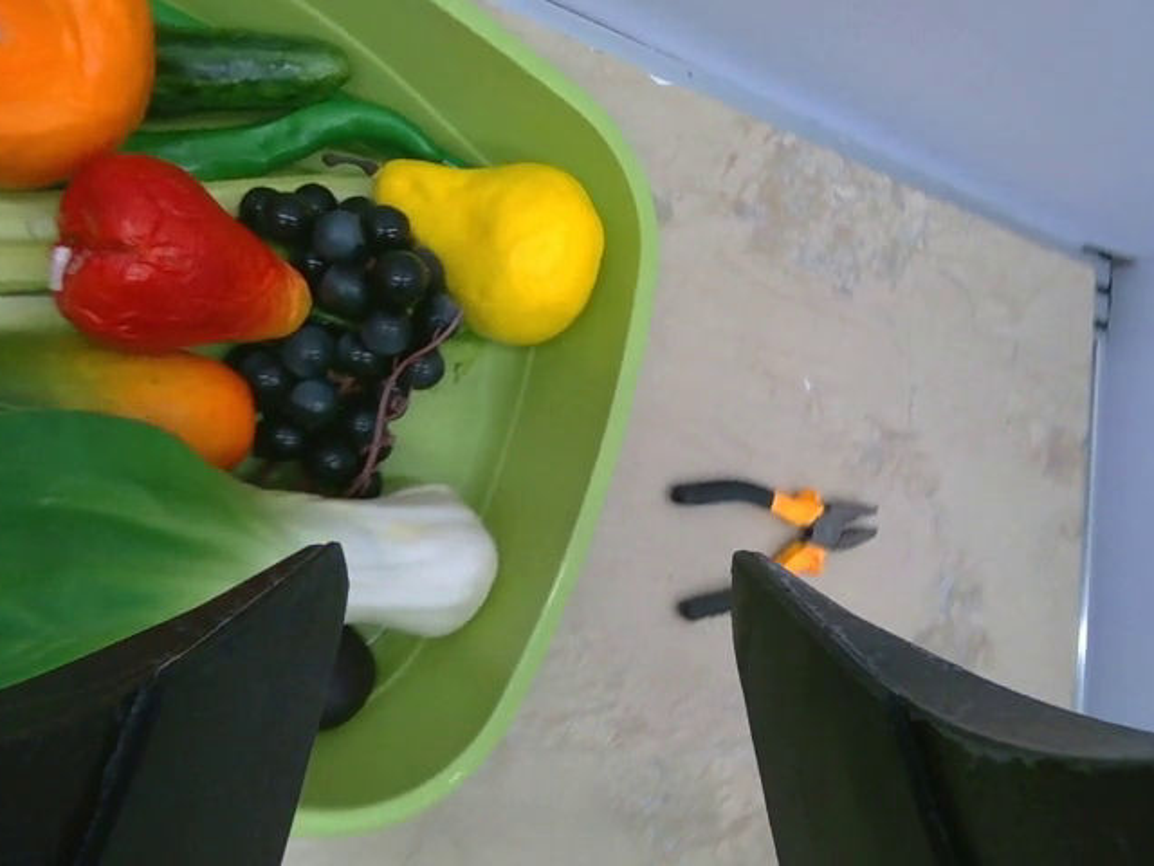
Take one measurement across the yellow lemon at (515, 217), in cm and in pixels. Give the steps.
True size ≈ 6.0 cm
Edge pixels: (444, 270), (572, 175)
Size in the image = √((572 - 444)² + (270 - 175)²) = 159 px
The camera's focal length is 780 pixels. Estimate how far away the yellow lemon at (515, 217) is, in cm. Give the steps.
Depth = focal length × true size / size in the image = 780 × 6.0 / 159 = 29.4 cm
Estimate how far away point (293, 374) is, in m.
0.279
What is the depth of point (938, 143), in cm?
48.4
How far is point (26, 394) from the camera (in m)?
0.226
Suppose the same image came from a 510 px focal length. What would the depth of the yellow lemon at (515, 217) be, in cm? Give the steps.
Depth = focal length × true size / size in the image = 510 × 6.0 / 159 = 19.2 cm
